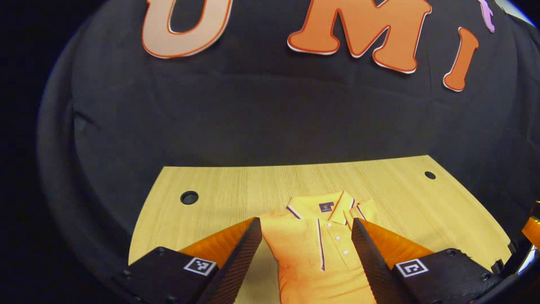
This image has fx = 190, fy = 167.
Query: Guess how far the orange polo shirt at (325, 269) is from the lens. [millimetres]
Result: Around 289 millimeters
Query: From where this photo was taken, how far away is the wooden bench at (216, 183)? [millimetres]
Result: Around 547 millimeters
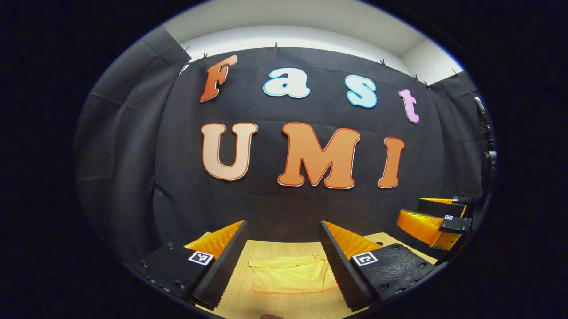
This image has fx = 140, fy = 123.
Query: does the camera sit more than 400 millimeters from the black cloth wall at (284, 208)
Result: Yep
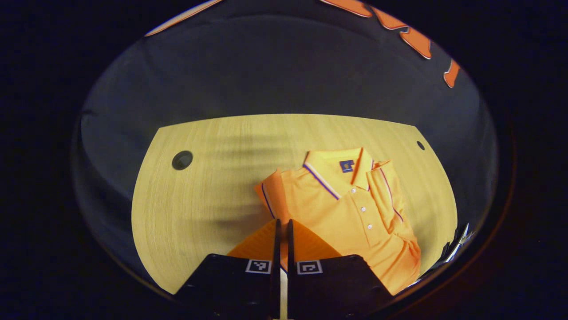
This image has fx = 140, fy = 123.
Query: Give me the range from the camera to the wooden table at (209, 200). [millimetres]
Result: Around 246 millimeters
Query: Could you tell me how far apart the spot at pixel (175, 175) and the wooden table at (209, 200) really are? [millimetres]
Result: Around 123 millimeters
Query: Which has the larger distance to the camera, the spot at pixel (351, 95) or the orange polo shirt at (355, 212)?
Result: The spot at pixel (351, 95)
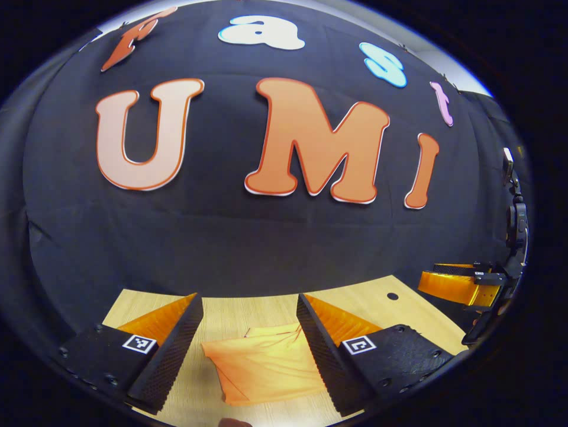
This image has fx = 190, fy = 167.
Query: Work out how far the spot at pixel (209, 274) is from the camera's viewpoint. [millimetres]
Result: Around 473 millimeters
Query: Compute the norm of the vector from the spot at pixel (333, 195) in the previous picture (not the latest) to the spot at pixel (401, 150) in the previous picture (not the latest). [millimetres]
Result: Around 375 millimeters
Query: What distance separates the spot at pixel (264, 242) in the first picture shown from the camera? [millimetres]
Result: Around 369 millimeters
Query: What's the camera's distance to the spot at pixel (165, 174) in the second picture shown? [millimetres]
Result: Around 587 millimeters
